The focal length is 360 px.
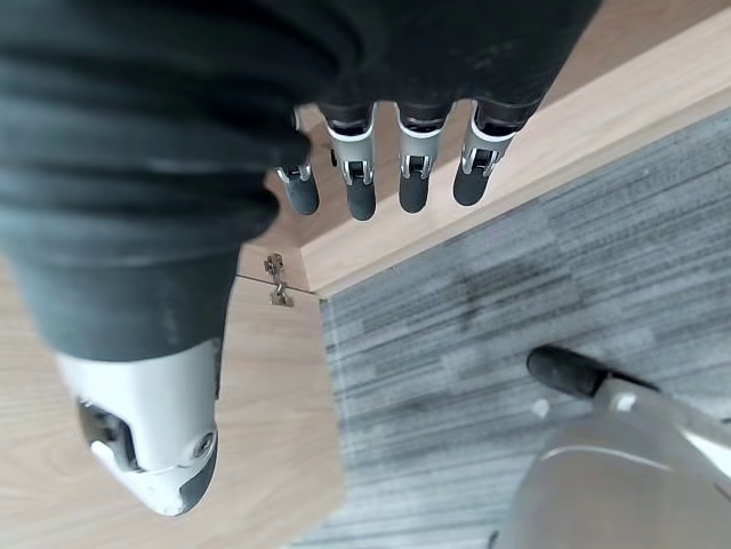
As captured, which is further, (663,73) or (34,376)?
(663,73)

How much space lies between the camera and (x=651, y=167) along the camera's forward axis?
0.543 metres

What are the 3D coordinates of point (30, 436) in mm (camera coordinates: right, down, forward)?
(-308, 138, 347)

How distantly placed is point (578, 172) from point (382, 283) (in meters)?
0.379

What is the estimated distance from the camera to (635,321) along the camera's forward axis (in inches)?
20.94

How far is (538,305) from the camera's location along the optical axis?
0.598 m

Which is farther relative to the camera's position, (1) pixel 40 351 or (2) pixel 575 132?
(2) pixel 575 132

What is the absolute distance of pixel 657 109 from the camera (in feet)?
1.600

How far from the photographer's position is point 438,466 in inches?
25.52

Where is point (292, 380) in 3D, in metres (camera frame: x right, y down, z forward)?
(-0.107, 0.166, 0.689)

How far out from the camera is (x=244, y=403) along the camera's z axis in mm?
582

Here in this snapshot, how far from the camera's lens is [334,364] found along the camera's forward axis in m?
0.779

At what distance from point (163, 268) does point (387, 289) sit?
701 mm

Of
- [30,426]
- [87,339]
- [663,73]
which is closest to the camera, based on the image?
[87,339]

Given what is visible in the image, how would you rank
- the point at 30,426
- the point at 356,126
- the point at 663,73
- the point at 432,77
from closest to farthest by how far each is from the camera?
1. the point at 432,77
2. the point at 356,126
3. the point at 30,426
4. the point at 663,73

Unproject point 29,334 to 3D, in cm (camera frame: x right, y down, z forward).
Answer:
(-31.4, 4.0, 35.4)

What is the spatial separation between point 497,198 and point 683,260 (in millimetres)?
268

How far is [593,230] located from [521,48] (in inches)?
24.62

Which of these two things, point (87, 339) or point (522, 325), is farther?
point (522, 325)

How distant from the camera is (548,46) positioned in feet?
0.206

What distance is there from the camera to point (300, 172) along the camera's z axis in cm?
13.9

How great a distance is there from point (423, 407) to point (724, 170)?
575 millimetres

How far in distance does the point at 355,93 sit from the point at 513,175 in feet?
1.920
